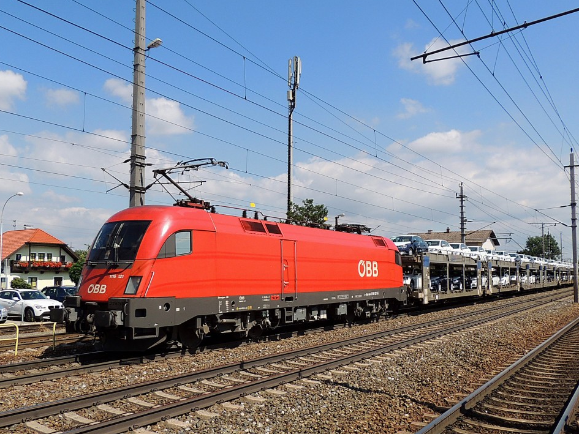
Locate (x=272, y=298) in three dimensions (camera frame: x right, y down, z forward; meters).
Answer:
(-0.49, 2.38, 13.99)

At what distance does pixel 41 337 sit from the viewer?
50.2 feet

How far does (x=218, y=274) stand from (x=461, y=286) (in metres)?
22.3

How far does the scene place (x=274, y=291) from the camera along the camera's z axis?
46.1ft

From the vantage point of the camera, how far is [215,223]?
40.6 feet

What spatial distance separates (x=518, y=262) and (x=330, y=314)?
28203 mm

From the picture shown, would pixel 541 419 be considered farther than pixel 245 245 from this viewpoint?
No

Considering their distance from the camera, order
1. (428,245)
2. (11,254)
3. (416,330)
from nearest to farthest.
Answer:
(416,330) < (428,245) < (11,254)

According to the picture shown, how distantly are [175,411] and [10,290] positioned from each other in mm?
19089

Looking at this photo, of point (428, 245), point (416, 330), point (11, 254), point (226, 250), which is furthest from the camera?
point (11, 254)

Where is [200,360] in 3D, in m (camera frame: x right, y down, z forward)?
(-2.09, 3.38, 11.18)

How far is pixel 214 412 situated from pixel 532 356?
8.49m

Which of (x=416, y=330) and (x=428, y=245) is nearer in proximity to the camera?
(x=416, y=330)

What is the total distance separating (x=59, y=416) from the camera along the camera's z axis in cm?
692

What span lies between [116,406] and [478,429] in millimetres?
5406

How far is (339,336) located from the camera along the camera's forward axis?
51.3 feet

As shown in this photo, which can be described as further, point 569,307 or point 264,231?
point 569,307

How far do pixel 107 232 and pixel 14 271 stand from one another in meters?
41.8

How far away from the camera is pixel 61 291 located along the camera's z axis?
2552 cm

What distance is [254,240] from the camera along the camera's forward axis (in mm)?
13472

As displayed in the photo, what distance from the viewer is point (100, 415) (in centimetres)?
702

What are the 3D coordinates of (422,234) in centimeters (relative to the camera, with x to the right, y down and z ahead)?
(2045, 282, 7559)

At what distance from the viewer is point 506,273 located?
39533 mm
